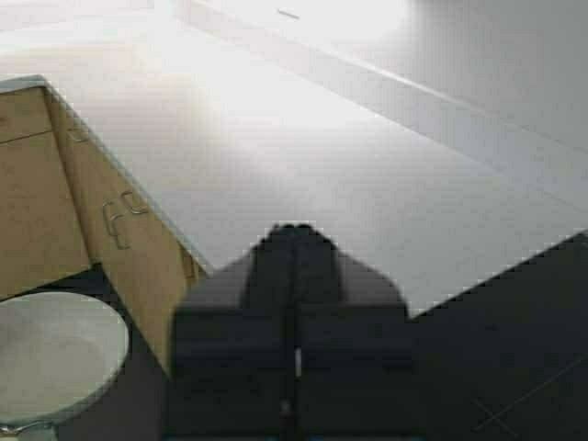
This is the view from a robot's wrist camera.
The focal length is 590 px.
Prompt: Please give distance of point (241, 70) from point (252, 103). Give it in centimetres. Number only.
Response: 25.2

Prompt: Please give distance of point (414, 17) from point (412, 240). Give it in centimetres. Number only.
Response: 47.7

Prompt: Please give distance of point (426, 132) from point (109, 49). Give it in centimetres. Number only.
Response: 112.4

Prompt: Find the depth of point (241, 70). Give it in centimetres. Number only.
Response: 162.9

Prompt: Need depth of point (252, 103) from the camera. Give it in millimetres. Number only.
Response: 1419

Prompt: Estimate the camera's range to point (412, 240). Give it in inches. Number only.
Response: 36.2

